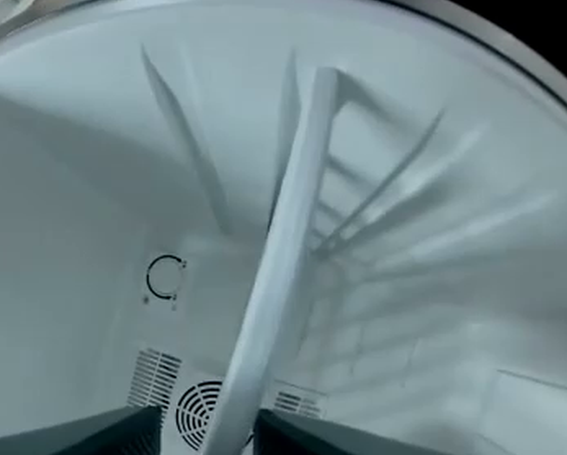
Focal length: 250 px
what is distance of point (347, 267) to the camera
23.6 cm
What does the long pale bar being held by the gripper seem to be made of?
It seems to be made of plastic.
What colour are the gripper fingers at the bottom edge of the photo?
Black or very dark
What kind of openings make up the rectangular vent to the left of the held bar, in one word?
Slots
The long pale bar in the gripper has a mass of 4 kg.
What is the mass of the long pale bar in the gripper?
The long pale bar has a mass of 4 kg.
